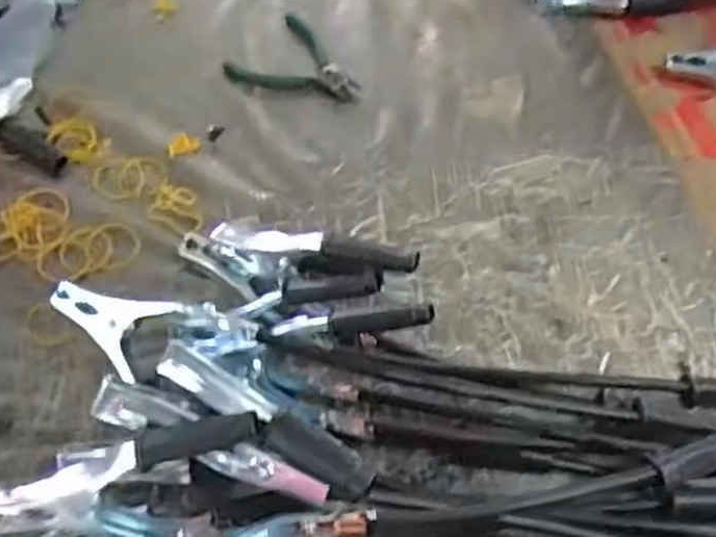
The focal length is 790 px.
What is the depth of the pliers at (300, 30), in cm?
70.3
